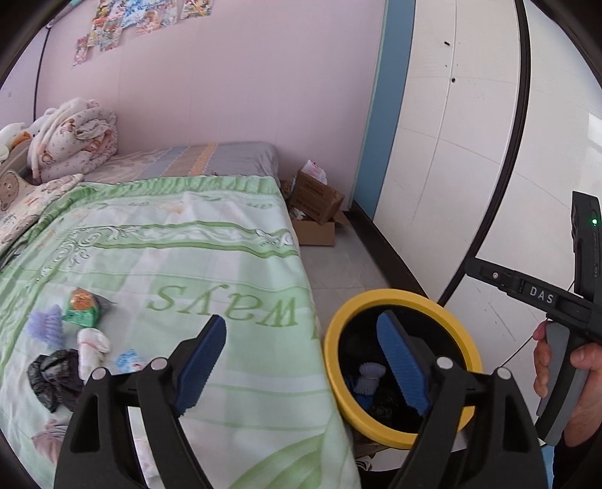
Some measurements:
**Question:** camera distance: point <274, 376> less than point <332, 247>?
1) Yes
2) No
**Answer:** 1

**Question:** Distance of point <251, 345> from the lens?
1) 25.0 in
2) 10.5 in
3) 6.8 in
4) 16.2 in
**Answer:** 2

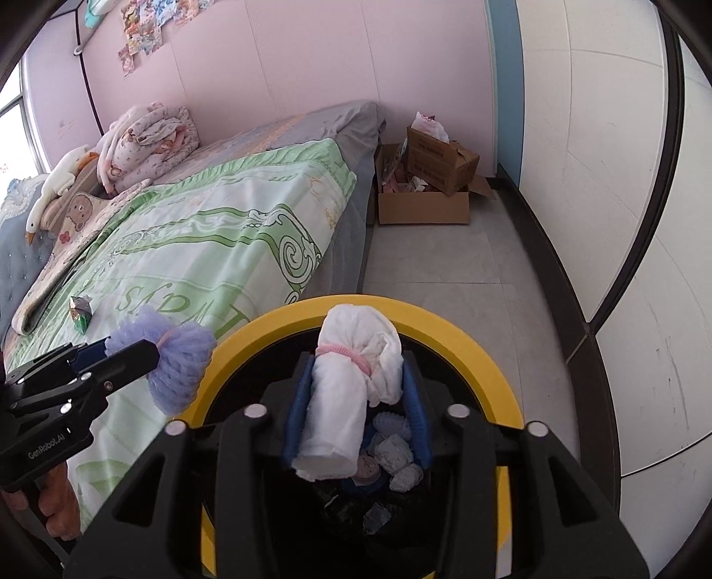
**Question:** camera distance: point <196, 232> less than point <395, 160>?
1) Yes
2) No
**Answer:** 1

**Question:** Distance of point <400, 152> from the lens?
1) 29.8 in
2) 44.7 in
**Answer:** 2

